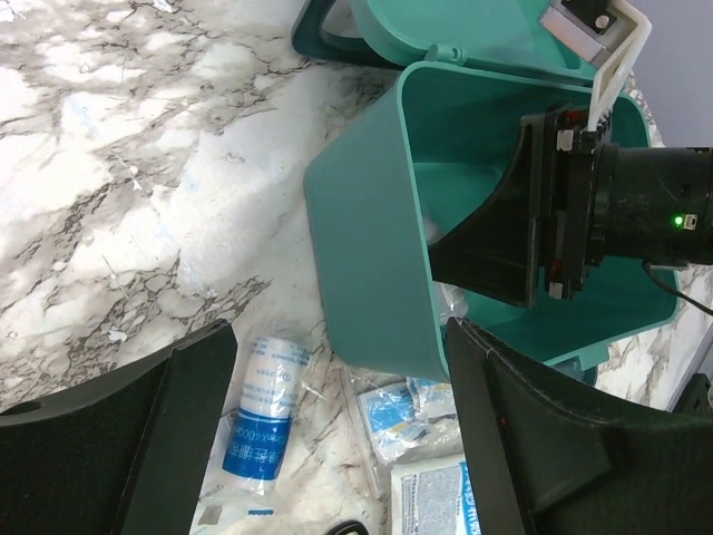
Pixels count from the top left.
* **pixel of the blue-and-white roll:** <259, 418>
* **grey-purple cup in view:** No
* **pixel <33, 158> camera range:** 23 centimeters
